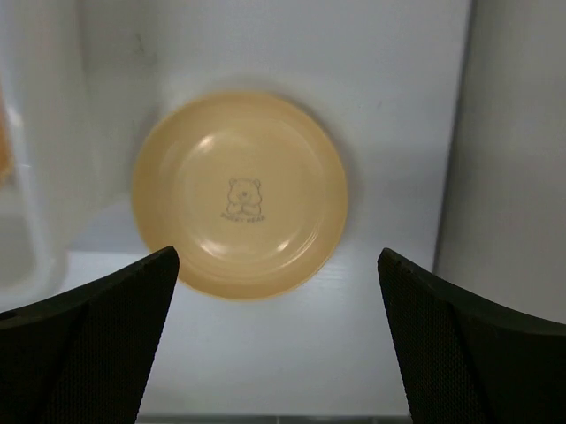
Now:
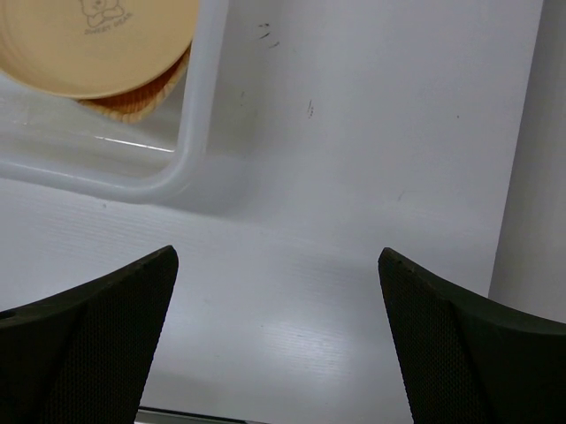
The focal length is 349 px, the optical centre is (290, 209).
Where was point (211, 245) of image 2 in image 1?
hidden
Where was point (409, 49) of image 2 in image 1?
[305, 40]
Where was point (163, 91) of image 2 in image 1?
hidden
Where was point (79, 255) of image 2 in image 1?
hidden
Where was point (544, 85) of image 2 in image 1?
[467, 54]
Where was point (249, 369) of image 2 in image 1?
[203, 376]
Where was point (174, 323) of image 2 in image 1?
hidden
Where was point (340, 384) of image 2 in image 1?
[287, 377]
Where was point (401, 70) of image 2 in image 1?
[299, 67]
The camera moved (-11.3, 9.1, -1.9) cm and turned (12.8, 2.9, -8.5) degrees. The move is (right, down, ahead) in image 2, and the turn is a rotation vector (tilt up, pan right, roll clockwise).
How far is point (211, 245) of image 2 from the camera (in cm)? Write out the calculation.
Match in image 1: hidden, so can't triangulate
Depth by eye ≈ 35.7 cm
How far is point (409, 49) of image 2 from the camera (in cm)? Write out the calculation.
Match in image 1: (305, 40)
Lens distortion: small
With the camera's turn undone = (305, 40) rotated by (-12.8, -2.9, 8.5) degrees = (304, 131)
Shift in x = 304 − 409 = -105 px
Pixels from centre = 304 − 290 = 14 px
Depth = (focal length × move right − pixels from centre × move ahead) / shift = (349 × (-11.3) − 14 × (-1.9)) / (-105) = (-3943.7 − (-26.6)) / (-105) = -3917.1 / (-105) = 37.3 cm
